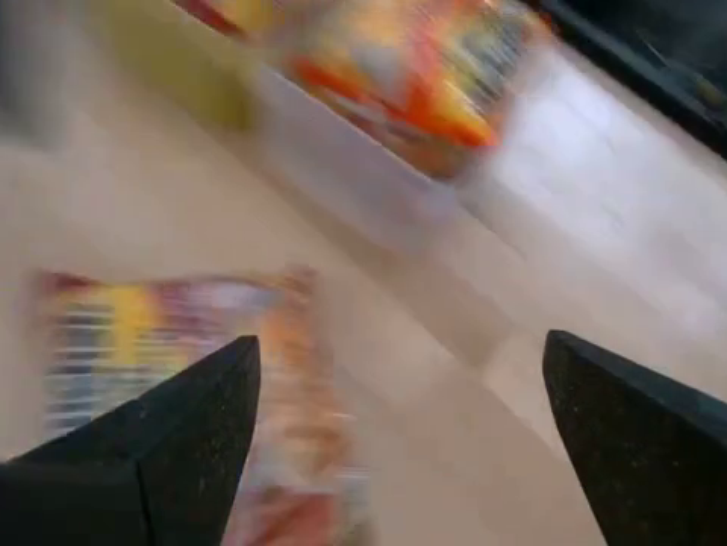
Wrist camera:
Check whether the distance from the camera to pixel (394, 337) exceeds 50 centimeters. No.
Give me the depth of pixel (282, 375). The camera is 23.1 centimeters from pixel (282, 375).
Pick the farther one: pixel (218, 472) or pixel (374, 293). Pixel (374, 293) is further away.
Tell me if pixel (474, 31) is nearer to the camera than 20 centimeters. No.
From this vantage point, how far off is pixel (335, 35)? 27.1 centimeters.
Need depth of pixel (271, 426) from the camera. Looks like 21.8 centimeters.
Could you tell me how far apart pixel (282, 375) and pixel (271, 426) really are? The distance is about 2.4 centimeters.
